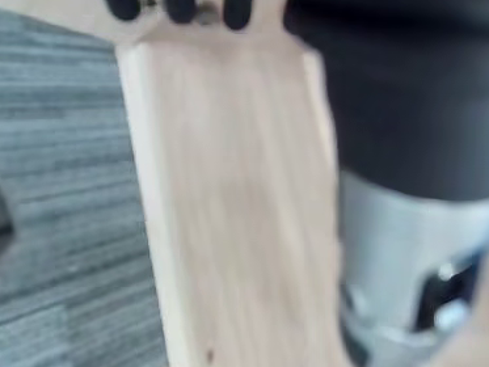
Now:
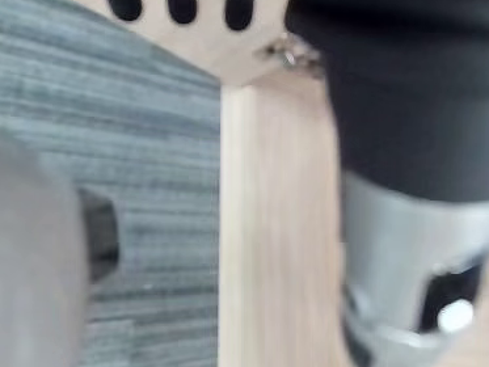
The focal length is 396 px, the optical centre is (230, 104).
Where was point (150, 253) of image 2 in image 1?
[68, 236]
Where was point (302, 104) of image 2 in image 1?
[204, 53]
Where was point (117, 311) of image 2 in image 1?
[43, 300]
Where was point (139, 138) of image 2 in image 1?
[30, 121]
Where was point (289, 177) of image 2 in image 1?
[201, 129]
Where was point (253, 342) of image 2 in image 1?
[189, 292]
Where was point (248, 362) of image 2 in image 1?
[188, 311]
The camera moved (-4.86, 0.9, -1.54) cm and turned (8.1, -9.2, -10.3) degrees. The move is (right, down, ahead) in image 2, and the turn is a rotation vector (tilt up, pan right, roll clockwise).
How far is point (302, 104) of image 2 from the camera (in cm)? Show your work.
Match in image 1: (204, 53)
Lens distortion: small
Without the rotation = (204, 53) rotated by (-8.1, 9.2, 10.3) degrees = (272, 111)
Parallax in x = 272 − 302 = -30 px
Pixels from centre = 272 − 230 = 42 px
Depth = (focal length × move right − pixels from centre × move ahead) ÷ parallax = (396 × (-4.86) − 42 × (-1.54)) ÷ (-30) = (-1924.56 − (-64.68)) ÷ (-30) = -1859.88 ÷ (-30) = 62.0 cm
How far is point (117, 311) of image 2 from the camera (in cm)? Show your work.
Match in image 1: (43, 300)
Lens distortion: small
Without the rotation = (43, 300) rotated by (-8.1, 9.2, 10.3) degrees = (69, 326)
Parallax in x = 69 − 117 = -48 px
Pixels from centre = 69 − 230 = -161 px
Depth = (focal length × move right − pixels from centre × move ahead) ÷ parallax = (396 × (-4.86) − (-161) × (-1.54)) ÷ (-48) = (-1924.56 − 247.94) ÷ (-48) = -2172.5 ÷ (-48) = 45.3 cm
